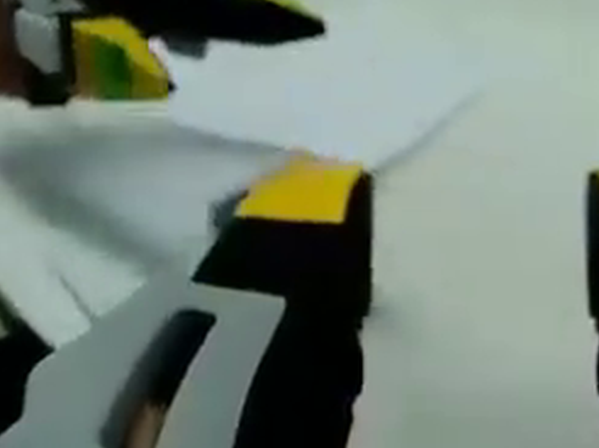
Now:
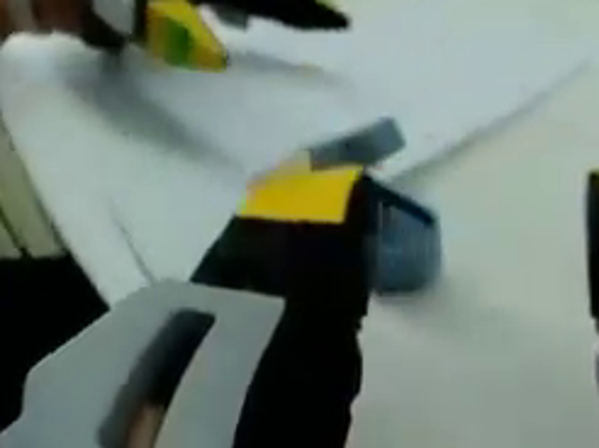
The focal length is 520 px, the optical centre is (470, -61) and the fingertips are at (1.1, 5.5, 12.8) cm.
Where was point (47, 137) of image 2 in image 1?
out of view
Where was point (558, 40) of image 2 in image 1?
[453, 65]
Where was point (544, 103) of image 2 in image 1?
[443, 130]
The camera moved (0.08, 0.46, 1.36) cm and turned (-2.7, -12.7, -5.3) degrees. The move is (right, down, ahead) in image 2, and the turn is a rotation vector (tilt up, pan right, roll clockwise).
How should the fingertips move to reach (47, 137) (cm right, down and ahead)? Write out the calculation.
Match in image 1: out of view, so can't triangulate
Estimated depth ≈ 19.3 cm
Right of the camera ≈ -22.8 cm
Down from the camera ≈ 10.7 cm
From the fingertips = (right, down, depth) - fingertips = (-22.8, 10.7, 19.3) - (1.1, 5.5, 12.8) = (-23.9, 5.2, 6.5) cm
Between the fingers? no
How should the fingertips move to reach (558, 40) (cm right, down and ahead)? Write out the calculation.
Match in image 1: (453, 65)
Lens distortion: small
Corrected for the turn = (453, 65) rotated by (2.7, 12.7, 5.3) degrees = (558, 44)
Disparity in y = 44 - 40 = 4 px, too small to triangulate
Estimated depth ≈ 35.8 cm
Right of the camera ≈ 6.2 cm
Down from the camera ≈ 7.1 cm
From the fingertips = (right, down, depth) - fingertips = (6.2, 7.1, 35.8) - (1.1, 5.5, 12.8) = (5.1, 1.6, 23.0) cm
Between the fingers? no
